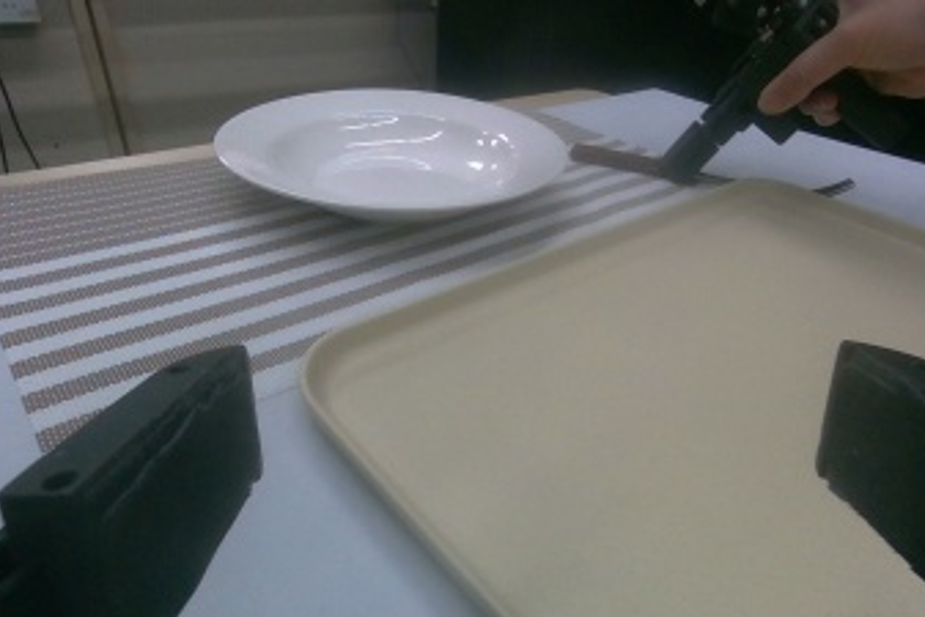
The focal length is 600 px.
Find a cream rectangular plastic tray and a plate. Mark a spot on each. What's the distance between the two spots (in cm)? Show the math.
Cream rectangular plastic tray: pixel (572, 409), depth ≈ 22.7 cm
Plate: pixel (382, 154), depth ≈ 41.9 cm
Difference in the image plane ≈ 18.5 cm
Depth difference = 41.9 - 22.7 = 19.2 cm
Distance = √(difference in the image plane² + depth difference²) = √(18.5² + 19.2²) = 26.7 cm
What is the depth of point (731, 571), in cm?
17.5
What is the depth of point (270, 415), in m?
0.217
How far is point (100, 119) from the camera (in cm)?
129.0
